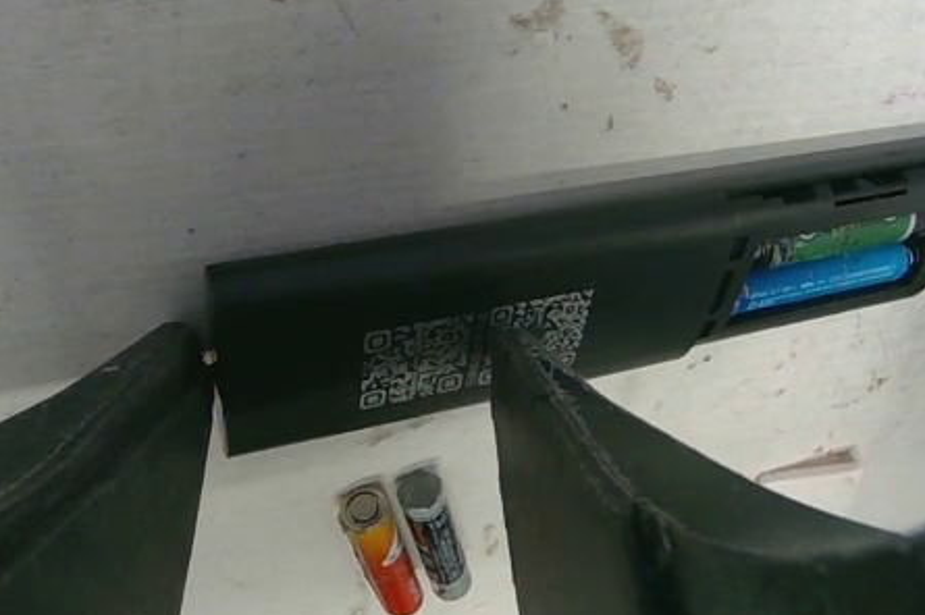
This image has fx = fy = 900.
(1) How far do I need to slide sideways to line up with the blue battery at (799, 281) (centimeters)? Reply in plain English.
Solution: From here, 8.6 centimetres right.
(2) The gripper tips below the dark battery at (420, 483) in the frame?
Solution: No.
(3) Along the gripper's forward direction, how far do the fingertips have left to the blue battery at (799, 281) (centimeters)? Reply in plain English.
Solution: Around 2.2 centimetres forward.
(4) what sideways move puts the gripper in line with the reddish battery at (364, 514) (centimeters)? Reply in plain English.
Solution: Looks like 0.3 centimetres right.
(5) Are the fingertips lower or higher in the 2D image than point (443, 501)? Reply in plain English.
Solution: The fingertips are higher in the 2D image.
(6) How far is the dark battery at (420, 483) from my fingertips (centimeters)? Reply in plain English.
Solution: The gap is 5.7 centimetres.
